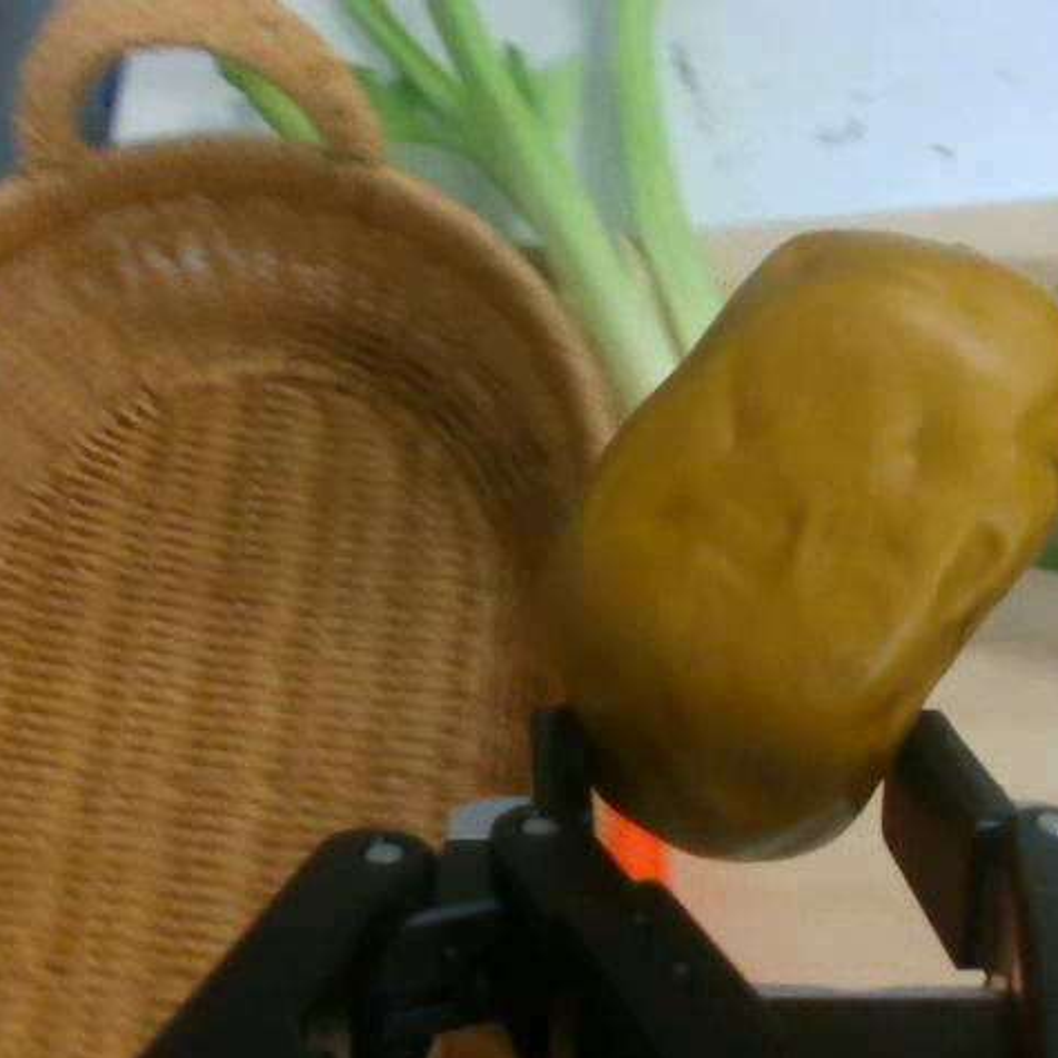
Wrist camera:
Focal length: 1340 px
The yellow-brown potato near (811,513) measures two inches across.
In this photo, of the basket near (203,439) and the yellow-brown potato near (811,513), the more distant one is the basket.
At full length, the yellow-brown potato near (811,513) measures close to three inches.
